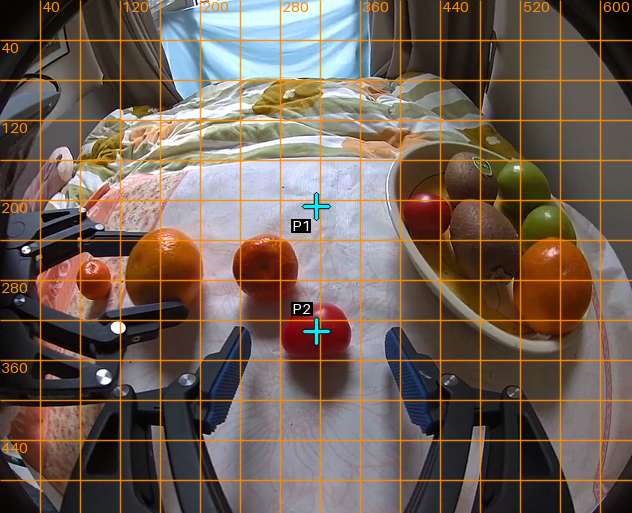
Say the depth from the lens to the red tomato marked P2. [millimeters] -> 109
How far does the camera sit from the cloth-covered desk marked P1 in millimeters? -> 187
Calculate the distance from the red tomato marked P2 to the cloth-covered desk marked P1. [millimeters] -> 111
